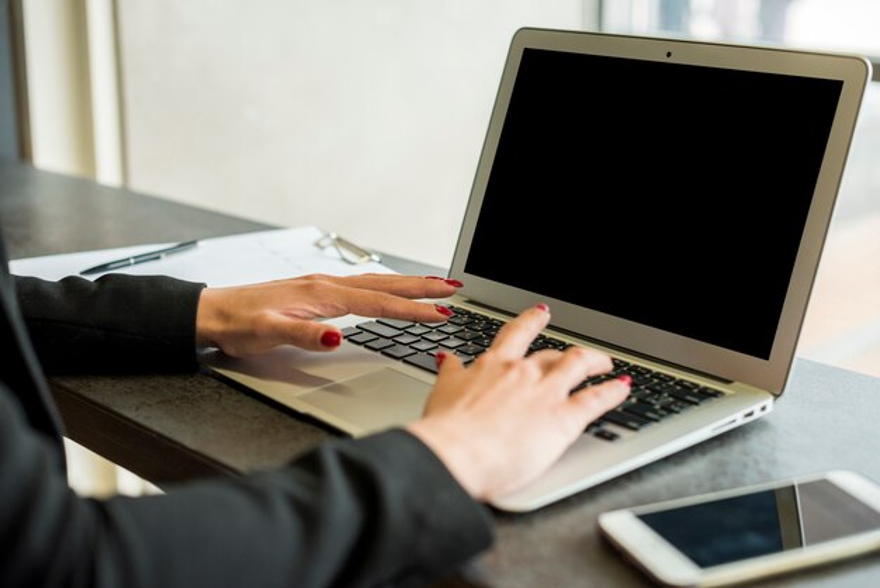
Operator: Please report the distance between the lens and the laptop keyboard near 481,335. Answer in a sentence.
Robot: Its depth is about 46.0 inches.
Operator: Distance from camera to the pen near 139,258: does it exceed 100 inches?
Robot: no
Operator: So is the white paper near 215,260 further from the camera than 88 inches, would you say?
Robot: no
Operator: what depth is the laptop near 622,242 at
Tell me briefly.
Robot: Depth: 46.1 inches.
